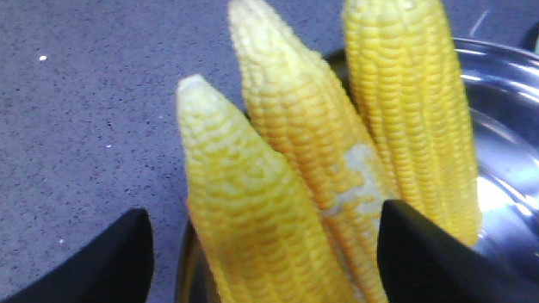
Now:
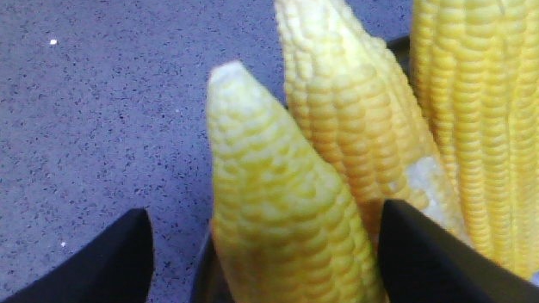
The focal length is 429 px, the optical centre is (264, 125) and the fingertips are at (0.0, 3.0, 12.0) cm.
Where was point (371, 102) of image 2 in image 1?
[310, 102]
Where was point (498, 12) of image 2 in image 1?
[402, 29]
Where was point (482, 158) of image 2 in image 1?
[408, 146]
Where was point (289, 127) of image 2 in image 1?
[241, 124]
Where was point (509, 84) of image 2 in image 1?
[419, 85]
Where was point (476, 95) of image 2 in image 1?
[395, 94]
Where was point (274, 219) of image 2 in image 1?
[232, 195]
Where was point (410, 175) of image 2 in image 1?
[347, 159]
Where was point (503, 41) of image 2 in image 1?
[409, 51]
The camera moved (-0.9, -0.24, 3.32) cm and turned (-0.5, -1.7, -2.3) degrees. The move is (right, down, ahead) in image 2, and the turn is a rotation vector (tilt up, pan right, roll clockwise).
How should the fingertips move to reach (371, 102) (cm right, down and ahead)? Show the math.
Match in image 1: (310, 102)
Lens distortion: small
Without the rotation = (310, 102) rotated by (0.5, 1.7, 2.3) degrees = (324, 100)
Parallax in x = 324 - 371 = -47 px
Pixels from centre = 324 - 264 = 60 px
Depth = (focal length × move right - pixels from centre × move ahead) / parallax = (429 × (-0.9) - 60 × 3.32) / (-47) = (-386.1 - 199.2) / (-47) = -585.3 / (-47) = 12.5 cm
Right of the camera = (x - centre x) × depth / focal length = (371 - 264) × 12.5 / 429 = 3.1 cm
Down from the camera = (y - centre y) × depth / focal length = (102 - 125) × 12.5 / 429 = -0.7 cm
From the fingertips = (right, down, depth) - fingertips = (3.1, -0.7, 12.5) - (0.0, 3.0, 12.0) = (3.1, -3.7, 0.5) cm
Would closing now pinch that exact spot? no
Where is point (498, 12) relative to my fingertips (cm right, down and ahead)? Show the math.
Match in image 1: (402, 29)
Lens distortion: small
Without the rotation = (402, 29) rotated by (0.5, 1.7, 2.3) degrees = (420, 30)
Parallax in x = 420 - 498 = -78 px
Pixels from centre = 420 - 264 = 156 px
Depth = (focal length × move right - pixels from centre × move ahead) / parallax = (429 × (-0.9) - 156 × 3.32) / (-78) = (-386.1 - 517.92) / (-78) = -904.02 / (-78) = 11.6 cm
Right of the camera = (x - centre x) × depth / focal length = (498 - 264) × 11.6 / 429 = 6.3 cm
Down from the camera = (y - centre y) × depth / focal length = (12 - 125) × 11.6 / 429 = -3.1 cm
From the fingertips = (right, down, depth) - fingertips = (6.3, -3.1, 11.6) - (0.0, 3.0, 12.0) = (6.3, -6.1, -0.4) cm
Would closing now pinch that exact spot? no
